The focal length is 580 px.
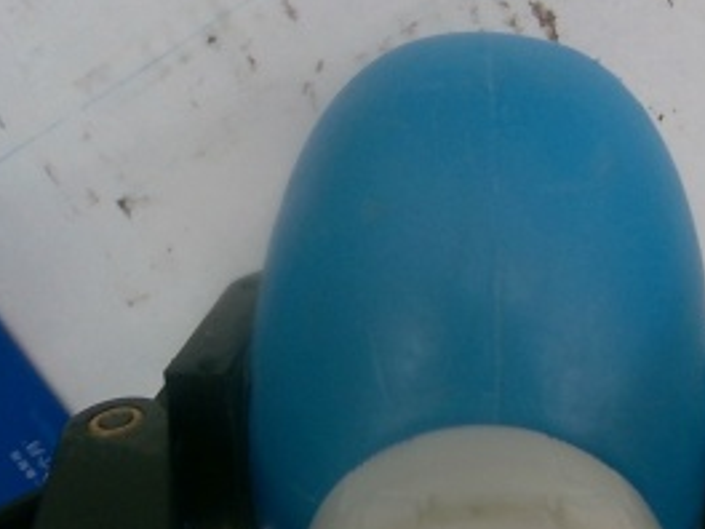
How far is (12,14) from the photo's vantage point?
0.750 feet

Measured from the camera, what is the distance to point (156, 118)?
0.234m

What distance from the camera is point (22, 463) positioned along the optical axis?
0.241 metres

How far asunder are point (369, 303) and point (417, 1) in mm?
176

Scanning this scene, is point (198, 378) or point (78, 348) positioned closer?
point (198, 378)

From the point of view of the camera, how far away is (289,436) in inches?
2.85

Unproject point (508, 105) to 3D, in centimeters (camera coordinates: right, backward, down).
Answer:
(2.1, -7.8, -2.2)

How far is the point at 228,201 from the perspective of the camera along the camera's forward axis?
0.241 m

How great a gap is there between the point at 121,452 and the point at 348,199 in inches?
1.58

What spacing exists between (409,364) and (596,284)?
2.5 centimetres

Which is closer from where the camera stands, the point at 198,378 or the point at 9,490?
the point at 198,378

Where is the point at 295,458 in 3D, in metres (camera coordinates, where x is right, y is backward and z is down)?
(-0.007, -0.071, 0.024)

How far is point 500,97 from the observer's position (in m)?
0.078

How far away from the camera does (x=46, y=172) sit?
0.803 feet

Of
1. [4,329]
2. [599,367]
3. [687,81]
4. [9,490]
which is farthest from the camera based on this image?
[4,329]

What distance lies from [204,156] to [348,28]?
7.6 cm

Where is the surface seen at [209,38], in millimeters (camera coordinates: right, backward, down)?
(-54, -224, -85)

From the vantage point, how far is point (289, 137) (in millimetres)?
231

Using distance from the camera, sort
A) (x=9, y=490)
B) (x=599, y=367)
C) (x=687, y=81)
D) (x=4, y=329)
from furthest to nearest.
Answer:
1. (x=4, y=329)
2. (x=9, y=490)
3. (x=687, y=81)
4. (x=599, y=367)

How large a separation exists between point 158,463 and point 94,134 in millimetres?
206

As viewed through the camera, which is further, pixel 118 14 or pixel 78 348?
pixel 78 348

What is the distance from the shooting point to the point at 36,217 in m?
0.251

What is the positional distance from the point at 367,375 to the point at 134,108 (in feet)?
0.660
